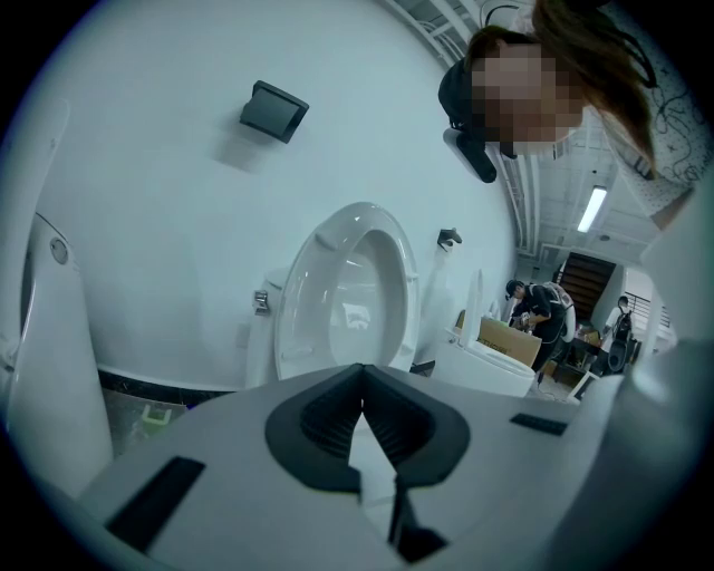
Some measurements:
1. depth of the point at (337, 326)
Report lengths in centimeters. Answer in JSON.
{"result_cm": 33.8}
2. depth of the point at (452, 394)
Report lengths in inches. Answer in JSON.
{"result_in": 2.5}
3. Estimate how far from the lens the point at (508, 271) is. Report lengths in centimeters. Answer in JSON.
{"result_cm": 302.3}
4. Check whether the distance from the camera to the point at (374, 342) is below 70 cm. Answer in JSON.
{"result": true}
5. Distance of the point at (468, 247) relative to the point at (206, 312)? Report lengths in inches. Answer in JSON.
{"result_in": 69.0}
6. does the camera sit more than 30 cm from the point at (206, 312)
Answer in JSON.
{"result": true}
